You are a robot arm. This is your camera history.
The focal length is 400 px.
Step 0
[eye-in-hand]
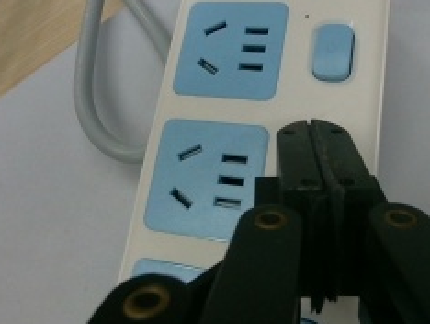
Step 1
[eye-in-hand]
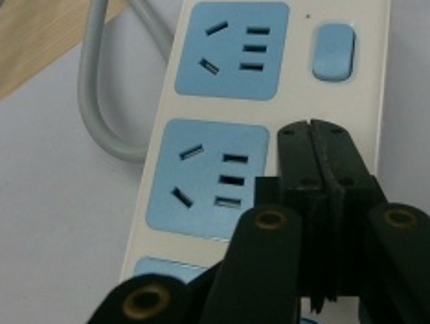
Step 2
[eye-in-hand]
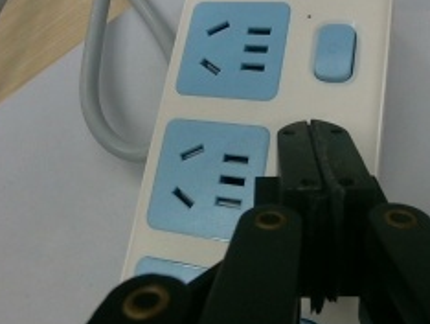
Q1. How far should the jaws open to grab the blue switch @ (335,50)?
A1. 0.011 m

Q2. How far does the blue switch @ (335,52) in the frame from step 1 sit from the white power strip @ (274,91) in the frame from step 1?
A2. 0.022 m

